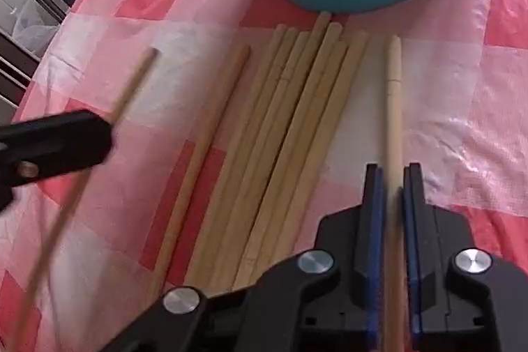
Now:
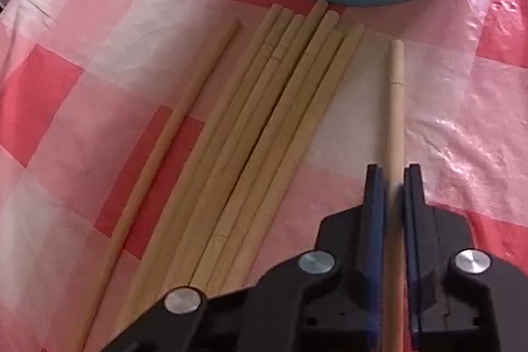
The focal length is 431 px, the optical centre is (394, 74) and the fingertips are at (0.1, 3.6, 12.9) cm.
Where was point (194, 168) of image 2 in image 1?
[221, 196]
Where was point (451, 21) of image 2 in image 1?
[456, 12]
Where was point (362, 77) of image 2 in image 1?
[369, 84]
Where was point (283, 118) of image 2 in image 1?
[297, 137]
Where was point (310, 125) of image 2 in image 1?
[323, 141]
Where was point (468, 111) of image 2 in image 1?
[480, 105]
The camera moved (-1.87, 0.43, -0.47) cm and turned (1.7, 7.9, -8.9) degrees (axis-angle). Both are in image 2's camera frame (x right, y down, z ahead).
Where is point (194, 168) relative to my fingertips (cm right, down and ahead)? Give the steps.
Same point in image 1: (221, 196)
Lens distortion: significant, but it mostly cancels in the depth
With the camera's turn undone = (221, 196) rotated by (-1.7, -7.9, 8.9) degrees = (126, 184)
Parallax in x = 126 - 194 = -68 px
Pixels from centre = 126 - 394 = -268 px
Depth = (focal length * move right - pixels from centre * move ahead) / parallax = (431 * (-1.87) - (-268) * (-0.47)) / (-68) = (-805.97 - 125.96) / (-68) = -931.93 / (-68) = 13.7 cm
Right of the camera: about -7.0 cm
Down from the camera: about 3.3 cm
From the fingertips = (right, down, depth) - fingertips = (-7.0, 3.3, 13.7) - (0.1, 3.6, 12.9) = (-7.1, -0.3, 0.8) cm
Between the fingers? no
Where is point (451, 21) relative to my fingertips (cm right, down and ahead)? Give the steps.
Same point in image 1: (456, 12)
Lens distortion: small
With the camera's turn undone = (456, 12) rotated by (-1.7, -7.9, 8.9) degrees = (404, 31)
Parallax in x = 404 - 451 = -47 px
Pixels from centre = 404 - 394 = 10 px
Depth = (focal length * move right - pixels from centre * move ahead) / parallax = (431 * (-1.87) - 10 * (-0.47)) / (-47) = (-805.97 - (-4.7)) / (-47) = -801.27 / (-47) = 17.0 cm
Right of the camera = (x - centre x) * depth / focal length = (451 - 394) * 17.0 / 431 = 2.2 cm
Down from the camera = (y - centre y) * depth / focal length = (21 - 74) * 17.0 / 431 = -2.1 cm
From the fingertips = (right, down, depth) - fingertips = (2.2, -2.1, 17.0) - (0.1, 3.6, 12.9) = (2.1, -5.7, 4.1) cm
Between the fingers? no
